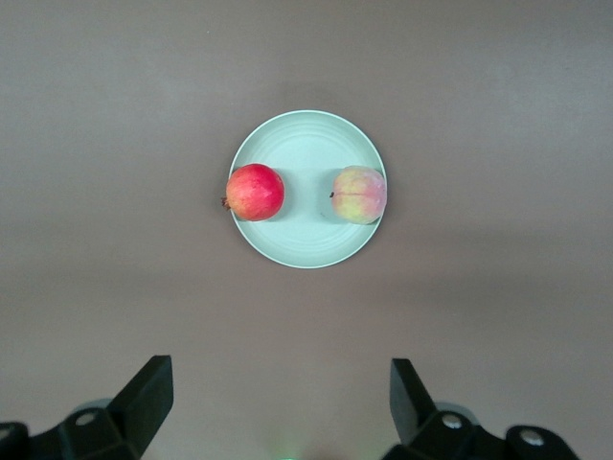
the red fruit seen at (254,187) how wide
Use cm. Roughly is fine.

Maybe 8 centimeters.

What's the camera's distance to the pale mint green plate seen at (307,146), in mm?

Approximately 532 millimeters.

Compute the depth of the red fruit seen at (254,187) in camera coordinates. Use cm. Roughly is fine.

That's 47 centimeters.

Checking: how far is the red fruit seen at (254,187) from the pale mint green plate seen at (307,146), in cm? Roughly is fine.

I get 11 centimeters.

